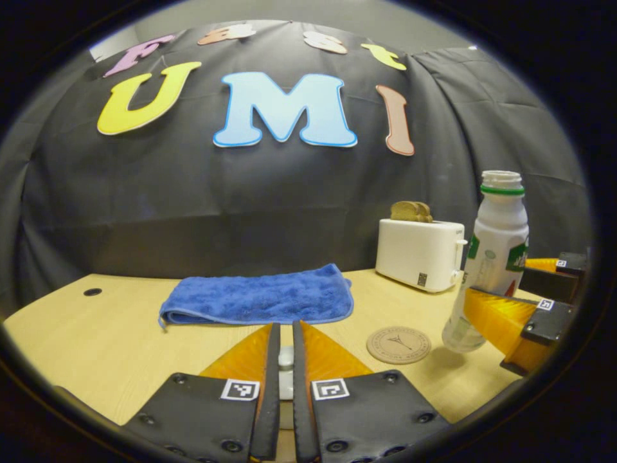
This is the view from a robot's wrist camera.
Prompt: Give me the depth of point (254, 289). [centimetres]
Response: About 40.2 centimetres.

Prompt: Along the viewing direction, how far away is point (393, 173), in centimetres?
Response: About 62.5 centimetres.

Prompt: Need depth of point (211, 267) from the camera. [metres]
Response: About 0.511 metres.

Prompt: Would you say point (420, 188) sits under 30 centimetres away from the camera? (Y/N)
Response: N.

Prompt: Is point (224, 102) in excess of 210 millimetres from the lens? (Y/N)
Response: Y.

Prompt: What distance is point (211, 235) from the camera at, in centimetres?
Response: About 49.7 centimetres.

